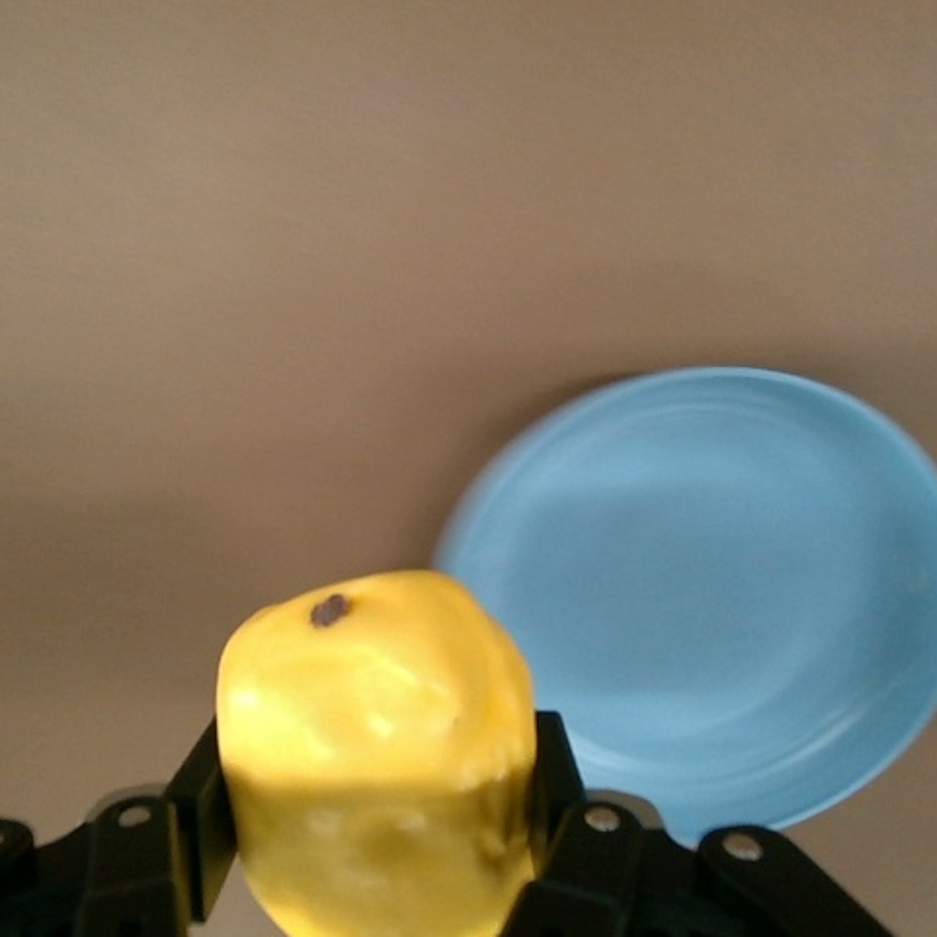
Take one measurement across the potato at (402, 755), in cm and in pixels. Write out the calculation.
Physical size ≈ 5.4 cm
Edges: (220, 766), (536, 748)
Size in pixels = √((536 − 220)² + (766 − 748)²) = 317 px
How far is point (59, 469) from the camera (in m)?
0.291
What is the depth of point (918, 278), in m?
0.262
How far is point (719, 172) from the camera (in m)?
0.255
